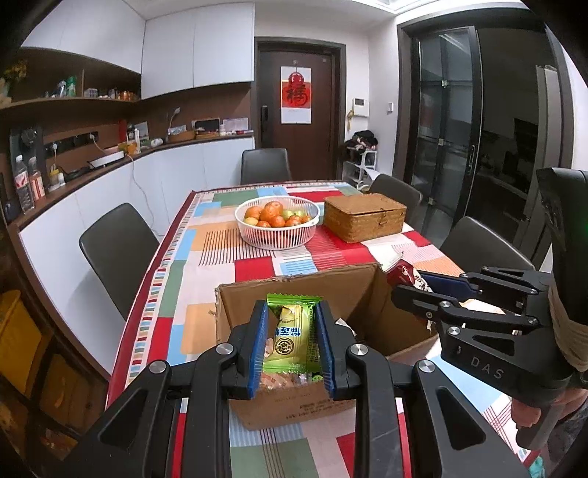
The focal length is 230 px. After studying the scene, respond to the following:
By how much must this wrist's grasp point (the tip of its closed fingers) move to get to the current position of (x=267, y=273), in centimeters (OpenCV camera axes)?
(-5.6, 2.0, 40.3)

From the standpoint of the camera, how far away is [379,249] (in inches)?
24.63

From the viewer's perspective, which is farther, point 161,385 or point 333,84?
point 333,84

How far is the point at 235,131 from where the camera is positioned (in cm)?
189.4

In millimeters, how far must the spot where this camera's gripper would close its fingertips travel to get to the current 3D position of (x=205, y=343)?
304

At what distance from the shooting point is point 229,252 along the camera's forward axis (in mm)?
611

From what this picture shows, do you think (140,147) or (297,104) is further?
(297,104)

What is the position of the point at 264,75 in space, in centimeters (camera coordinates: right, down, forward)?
(-27.8, -182.8, 183.4)

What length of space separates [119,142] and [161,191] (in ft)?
2.403

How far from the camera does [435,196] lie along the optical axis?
1552 millimetres

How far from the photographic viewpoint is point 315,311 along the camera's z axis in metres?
0.114

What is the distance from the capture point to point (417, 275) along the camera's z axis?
0.489 ft

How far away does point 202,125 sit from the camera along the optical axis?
179.4cm

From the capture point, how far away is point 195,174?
182.4 centimetres

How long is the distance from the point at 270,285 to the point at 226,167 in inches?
72.70

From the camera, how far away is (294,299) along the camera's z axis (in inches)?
4.94

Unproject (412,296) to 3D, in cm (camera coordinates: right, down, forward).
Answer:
(8.2, 3.1, 13.5)

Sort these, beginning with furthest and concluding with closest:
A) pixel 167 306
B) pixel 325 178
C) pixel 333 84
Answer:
pixel 325 178 > pixel 333 84 > pixel 167 306

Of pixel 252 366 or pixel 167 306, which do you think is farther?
pixel 167 306

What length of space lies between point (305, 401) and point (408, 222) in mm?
817

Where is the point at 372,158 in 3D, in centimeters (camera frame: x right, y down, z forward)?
(84.5, -95.2, 211.5)

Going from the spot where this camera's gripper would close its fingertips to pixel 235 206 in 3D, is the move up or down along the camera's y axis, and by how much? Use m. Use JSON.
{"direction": "up", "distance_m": 0.220}

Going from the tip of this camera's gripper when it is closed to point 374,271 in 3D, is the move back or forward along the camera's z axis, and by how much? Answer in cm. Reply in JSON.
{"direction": "forward", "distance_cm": 18.6}

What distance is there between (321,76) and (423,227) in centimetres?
191.2

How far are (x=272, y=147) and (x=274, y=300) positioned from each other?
245.9 centimetres

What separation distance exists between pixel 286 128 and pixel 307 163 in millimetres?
488

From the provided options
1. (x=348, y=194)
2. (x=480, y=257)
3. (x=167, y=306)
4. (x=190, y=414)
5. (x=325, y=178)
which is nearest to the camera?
(x=190, y=414)
